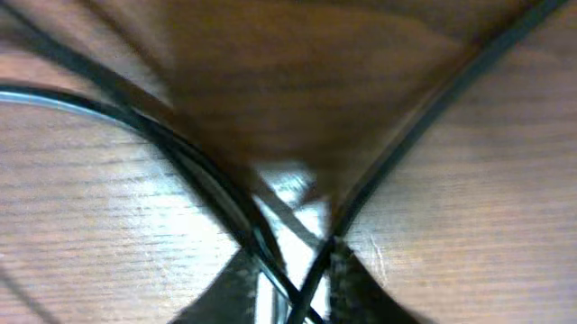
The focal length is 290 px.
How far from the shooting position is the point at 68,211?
89mm

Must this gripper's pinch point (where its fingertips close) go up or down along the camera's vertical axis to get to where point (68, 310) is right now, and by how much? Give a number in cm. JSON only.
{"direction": "down", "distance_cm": 2.2}

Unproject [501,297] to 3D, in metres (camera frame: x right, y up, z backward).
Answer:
(0.081, -0.052, -0.109)

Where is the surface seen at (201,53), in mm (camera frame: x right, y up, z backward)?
(-20, 25, -69)

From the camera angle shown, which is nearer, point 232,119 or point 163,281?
point 232,119

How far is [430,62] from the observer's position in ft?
0.23

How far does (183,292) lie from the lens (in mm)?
106

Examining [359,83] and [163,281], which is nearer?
[359,83]

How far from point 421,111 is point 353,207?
0.03m

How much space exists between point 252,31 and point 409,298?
0.348 feet

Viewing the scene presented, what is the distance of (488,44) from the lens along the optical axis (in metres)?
0.07

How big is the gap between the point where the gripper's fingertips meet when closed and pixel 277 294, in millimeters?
16

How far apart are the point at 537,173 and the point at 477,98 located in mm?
33

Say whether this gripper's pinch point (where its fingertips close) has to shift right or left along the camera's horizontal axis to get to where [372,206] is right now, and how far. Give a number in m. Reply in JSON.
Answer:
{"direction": "right", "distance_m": 0.027}

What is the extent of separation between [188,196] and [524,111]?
9.5 cm

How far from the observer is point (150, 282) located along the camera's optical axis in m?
0.10

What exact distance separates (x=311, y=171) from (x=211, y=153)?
0.093 feet

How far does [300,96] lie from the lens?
7.3cm

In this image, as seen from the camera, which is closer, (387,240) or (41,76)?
(41,76)

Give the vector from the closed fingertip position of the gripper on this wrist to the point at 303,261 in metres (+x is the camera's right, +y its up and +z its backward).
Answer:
(0.006, 0.001, -0.004)

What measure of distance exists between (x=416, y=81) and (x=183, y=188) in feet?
0.23

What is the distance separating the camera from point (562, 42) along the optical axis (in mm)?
68

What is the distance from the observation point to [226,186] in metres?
0.09

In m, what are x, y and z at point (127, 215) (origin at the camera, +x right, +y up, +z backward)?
(-0.049, -0.017, -0.090)

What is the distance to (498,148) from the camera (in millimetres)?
81
